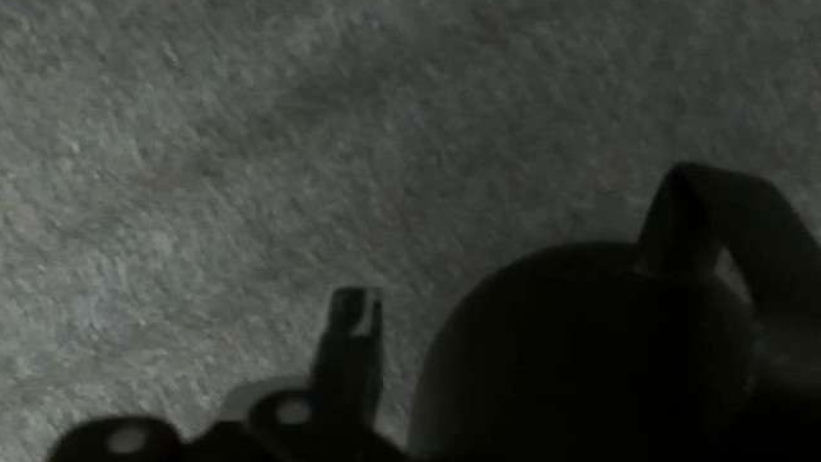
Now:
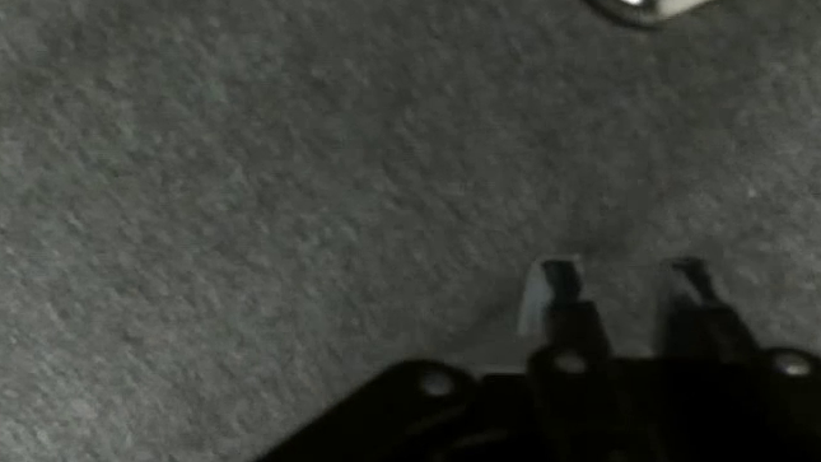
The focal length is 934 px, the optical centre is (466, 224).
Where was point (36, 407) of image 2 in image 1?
[118, 238]
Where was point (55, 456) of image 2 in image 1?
[127, 290]
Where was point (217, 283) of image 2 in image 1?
[304, 127]
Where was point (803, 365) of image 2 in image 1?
on the gripper
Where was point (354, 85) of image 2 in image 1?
out of view
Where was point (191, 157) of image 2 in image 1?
out of view
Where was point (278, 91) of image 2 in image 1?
out of view
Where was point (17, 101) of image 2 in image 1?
out of view
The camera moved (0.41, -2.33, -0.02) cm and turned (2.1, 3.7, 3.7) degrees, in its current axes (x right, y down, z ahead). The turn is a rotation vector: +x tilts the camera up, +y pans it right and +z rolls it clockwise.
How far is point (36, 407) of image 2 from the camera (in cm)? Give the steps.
Same point in image 1: (118, 238)
Lens distortion: small
Corrected for the turn = (118, 238) rotated by (-2.1, -3.7, -3.7) degrees = (50, 298)
Shift in y = 298 - 407 = -109 px
Pixels from centre = 298 - 224 = 74 px
Depth = (focal length * move down - pixels from centre * move ahead) / shift = (934 * (-2.33) - 74 * (-0.02)) / (-109) = (-2176.22 - (-1.48)) / (-109) = -2174.74 / (-109) = 20.0 cm
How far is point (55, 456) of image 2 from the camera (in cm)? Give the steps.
Same point in image 1: (127, 290)
Lens distortion: small
Corrected for the turn = (127, 290) rotated by (-2.1, -3.7, -3.7) degrees = (62, 351)
Shift in y = 351 - 456 = -105 px
Pixels from centre = 351 - 224 = 127 px
Depth = (focal length * move down - pixels from centre * move ahead) / shift = (934 * (-2.33) - 127 * (-0.02)) / (-105) = (-2176.22 - (-2.54)) / (-105) = -2173.68 / (-105) = 20.7 cm
